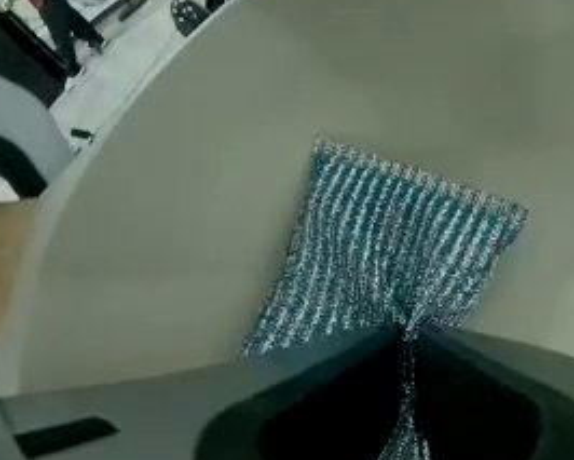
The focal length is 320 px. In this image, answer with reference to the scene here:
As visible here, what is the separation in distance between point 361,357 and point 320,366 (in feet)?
0.042

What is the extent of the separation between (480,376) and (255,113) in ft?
0.406

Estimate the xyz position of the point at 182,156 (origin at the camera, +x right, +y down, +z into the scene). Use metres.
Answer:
(-0.046, -0.030, 0.144)

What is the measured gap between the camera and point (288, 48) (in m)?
0.119

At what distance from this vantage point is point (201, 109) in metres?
0.127

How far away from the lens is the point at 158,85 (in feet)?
0.379

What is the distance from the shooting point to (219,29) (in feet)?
0.365

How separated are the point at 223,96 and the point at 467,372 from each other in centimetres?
12.5

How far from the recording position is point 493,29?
95mm

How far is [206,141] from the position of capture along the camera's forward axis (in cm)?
14.4

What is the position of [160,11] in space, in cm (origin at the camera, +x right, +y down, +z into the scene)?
(-125.9, -183.0, 263.9)

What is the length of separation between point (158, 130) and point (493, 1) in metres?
0.140

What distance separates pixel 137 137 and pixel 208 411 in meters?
0.093

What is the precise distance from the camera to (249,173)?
0.492ft

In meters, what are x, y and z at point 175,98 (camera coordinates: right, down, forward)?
(-0.043, -0.046, 0.120)

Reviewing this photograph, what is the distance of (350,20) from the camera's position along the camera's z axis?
0.361 feet

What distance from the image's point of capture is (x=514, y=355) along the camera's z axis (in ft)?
0.229
